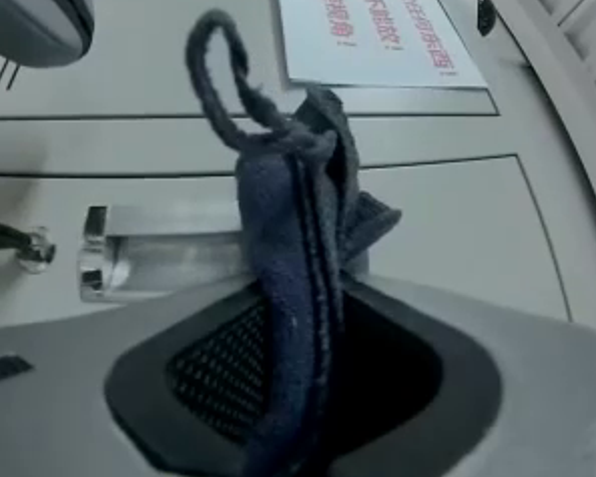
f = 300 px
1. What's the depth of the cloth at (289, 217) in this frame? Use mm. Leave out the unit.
98
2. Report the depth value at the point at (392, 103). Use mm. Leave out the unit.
162
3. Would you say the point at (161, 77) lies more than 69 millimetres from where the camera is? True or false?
True.
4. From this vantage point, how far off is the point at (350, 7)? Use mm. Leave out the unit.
170
